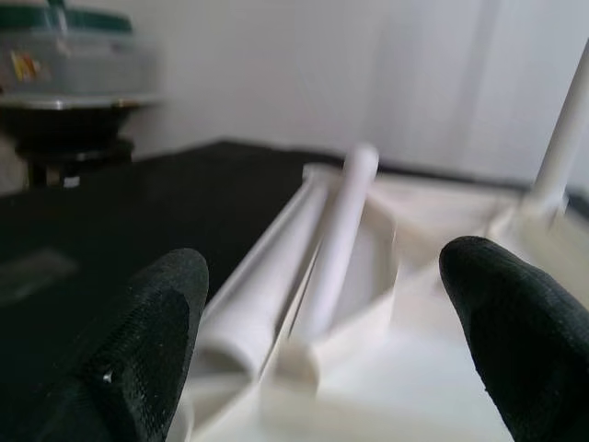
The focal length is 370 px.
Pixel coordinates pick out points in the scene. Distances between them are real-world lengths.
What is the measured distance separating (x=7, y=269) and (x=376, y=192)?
0.39m

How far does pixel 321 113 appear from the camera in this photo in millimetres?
855

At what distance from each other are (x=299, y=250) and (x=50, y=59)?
820 millimetres

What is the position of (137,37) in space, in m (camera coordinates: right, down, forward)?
(-0.389, -0.442, 0.912)

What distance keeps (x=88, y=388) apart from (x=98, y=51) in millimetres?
965

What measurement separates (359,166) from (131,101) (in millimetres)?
638

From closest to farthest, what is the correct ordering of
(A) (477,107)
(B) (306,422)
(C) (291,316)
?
(B) (306,422)
(C) (291,316)
(A) (477,107)

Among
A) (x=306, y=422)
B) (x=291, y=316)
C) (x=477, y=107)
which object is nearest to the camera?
(x=306, y=422)

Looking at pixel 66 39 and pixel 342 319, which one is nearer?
pixel 342 319

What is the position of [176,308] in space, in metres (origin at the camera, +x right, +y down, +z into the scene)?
(-0.025, 0.019, 0.077)

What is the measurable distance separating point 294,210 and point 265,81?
56.1 centimetres

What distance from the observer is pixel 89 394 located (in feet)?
0.18

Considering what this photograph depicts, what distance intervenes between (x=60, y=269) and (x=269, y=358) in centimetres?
23.4

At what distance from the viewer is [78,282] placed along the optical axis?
1.032ft

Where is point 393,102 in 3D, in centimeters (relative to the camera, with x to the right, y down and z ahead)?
(20.8, -24.7, 80.3)

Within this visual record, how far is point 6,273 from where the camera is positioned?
1.047 feet

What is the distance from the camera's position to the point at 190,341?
0.281ft

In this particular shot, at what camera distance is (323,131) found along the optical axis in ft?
2.83

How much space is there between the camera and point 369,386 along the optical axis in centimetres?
20.9

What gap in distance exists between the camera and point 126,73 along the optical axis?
880mm

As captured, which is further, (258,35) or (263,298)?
(258,35)

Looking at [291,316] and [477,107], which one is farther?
[477,107]

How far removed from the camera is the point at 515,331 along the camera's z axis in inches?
2.80
